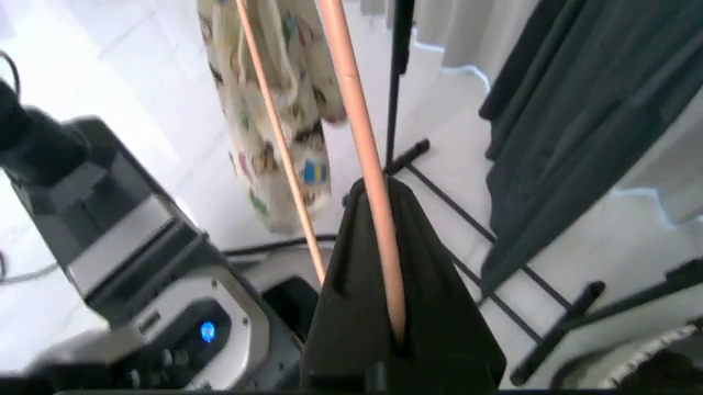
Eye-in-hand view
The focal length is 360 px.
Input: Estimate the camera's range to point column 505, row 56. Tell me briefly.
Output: Looks like 135.7 centimeters.
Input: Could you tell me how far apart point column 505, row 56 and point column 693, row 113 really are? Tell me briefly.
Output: About 61.7 centimeters.
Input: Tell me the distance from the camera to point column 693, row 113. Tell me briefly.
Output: 94.5 centimeters.
